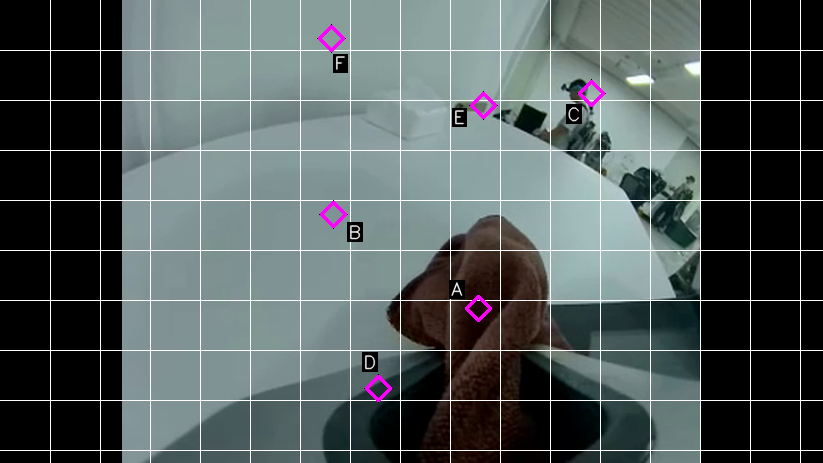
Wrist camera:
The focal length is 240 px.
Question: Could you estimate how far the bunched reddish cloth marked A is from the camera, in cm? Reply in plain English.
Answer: Somewhere near 8.0 centimeters.

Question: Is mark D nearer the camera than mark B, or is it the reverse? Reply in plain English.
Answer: The nearer one is mark D.

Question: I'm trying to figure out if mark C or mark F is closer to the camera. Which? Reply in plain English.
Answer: Mark F sits closer.

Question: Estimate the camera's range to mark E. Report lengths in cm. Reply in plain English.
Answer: It's about 140.5 centimeters away.

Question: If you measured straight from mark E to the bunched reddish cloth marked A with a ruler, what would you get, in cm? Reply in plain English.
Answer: Just about 163.9 centimeters.

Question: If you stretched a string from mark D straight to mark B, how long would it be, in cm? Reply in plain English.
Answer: About 16.7 centimeters apart.

